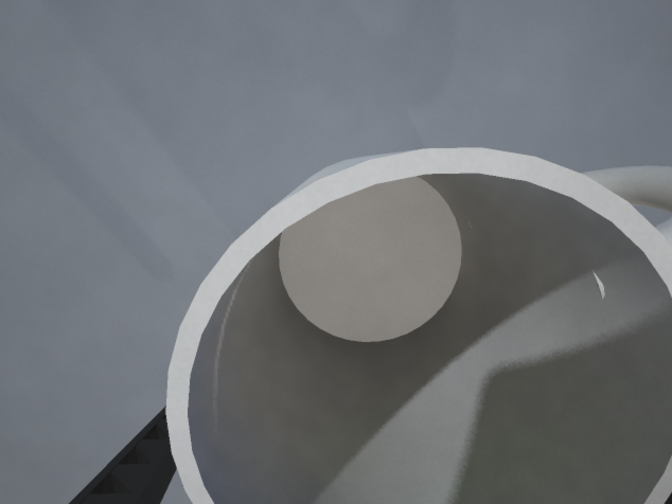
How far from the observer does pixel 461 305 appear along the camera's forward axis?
0.138 metres

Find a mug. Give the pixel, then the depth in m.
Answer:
(437, 340), 0.137 m

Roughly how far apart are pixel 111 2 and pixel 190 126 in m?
0.046

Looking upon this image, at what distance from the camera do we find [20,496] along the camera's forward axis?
175 mm

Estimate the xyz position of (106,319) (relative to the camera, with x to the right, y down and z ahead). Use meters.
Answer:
(-0.095, 0.028, 0.155)

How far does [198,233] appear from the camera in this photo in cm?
14.7

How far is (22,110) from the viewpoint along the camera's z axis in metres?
0.135

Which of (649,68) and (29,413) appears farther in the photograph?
(29,413)

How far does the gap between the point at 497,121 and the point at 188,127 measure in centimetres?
11.4

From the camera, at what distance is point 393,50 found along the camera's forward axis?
0.433 feet

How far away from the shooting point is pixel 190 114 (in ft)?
0.447

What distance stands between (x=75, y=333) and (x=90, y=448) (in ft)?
0.187

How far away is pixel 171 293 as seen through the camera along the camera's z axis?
153mm

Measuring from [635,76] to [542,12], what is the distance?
4.2 centimetres

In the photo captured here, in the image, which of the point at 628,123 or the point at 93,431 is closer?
the point at 628,123

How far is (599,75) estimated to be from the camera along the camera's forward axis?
135 mm

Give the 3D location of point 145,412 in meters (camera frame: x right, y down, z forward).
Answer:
(-0.084, 0.071, 0.166)
